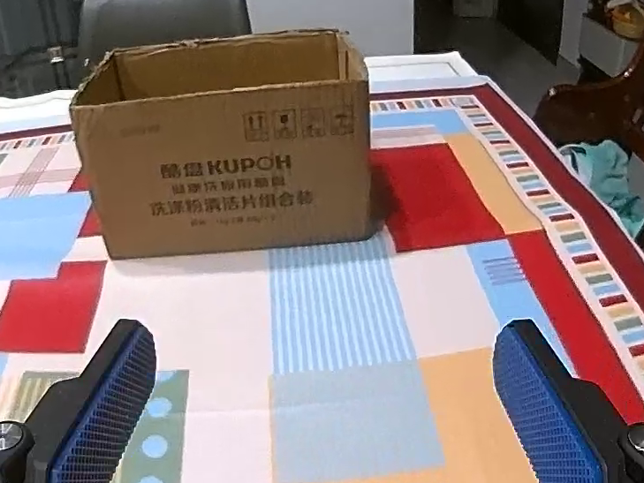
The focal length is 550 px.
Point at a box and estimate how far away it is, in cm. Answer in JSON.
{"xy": [230, 143], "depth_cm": 41.0}
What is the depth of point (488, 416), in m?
0.315
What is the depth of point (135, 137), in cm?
40.0
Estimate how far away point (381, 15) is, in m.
1.613
